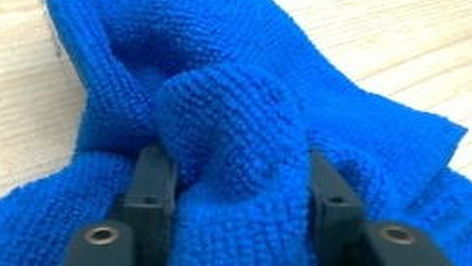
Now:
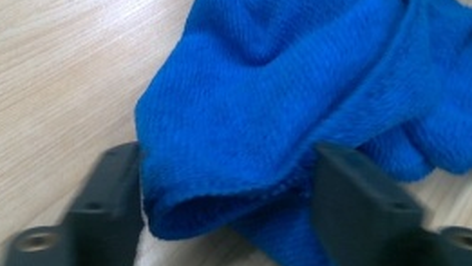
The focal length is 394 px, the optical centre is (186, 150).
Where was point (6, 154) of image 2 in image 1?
out of view
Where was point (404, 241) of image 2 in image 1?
on the gripper
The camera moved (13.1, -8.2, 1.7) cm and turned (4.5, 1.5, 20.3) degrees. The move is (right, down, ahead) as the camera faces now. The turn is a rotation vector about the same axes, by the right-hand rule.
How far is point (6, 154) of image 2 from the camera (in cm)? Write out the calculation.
Same point in image 1: out of view, so can't triangulate
Estimated depth ≈ 16.4 cm
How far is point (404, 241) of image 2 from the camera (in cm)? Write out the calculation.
Same point in image 1: it moves with the camera, so can't triangulate
Estimated depth ≈ 7.0 cm
